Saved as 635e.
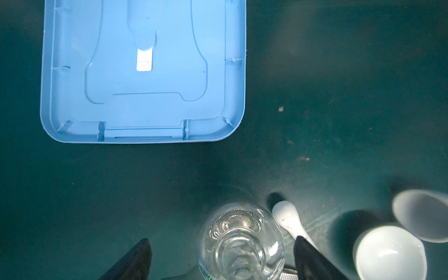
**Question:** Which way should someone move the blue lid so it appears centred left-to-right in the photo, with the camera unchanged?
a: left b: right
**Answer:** b

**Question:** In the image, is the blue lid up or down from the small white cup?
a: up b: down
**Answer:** a

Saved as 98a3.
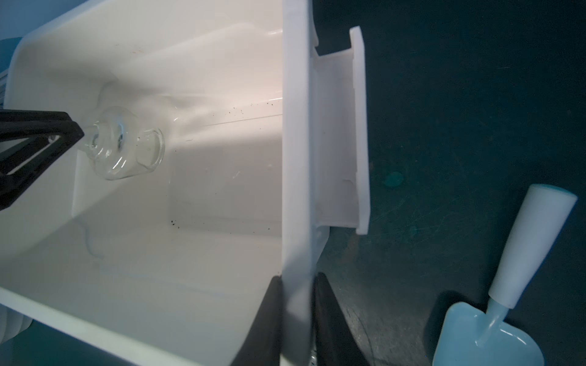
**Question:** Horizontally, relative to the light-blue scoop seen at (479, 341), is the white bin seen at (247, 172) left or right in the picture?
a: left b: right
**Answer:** a

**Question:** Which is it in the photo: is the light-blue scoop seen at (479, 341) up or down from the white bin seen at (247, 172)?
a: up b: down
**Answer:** b

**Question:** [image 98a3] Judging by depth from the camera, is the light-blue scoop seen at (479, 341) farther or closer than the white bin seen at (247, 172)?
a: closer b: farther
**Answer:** a

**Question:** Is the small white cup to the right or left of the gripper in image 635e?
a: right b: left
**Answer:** a

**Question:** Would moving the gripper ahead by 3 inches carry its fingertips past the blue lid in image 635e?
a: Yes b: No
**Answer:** b

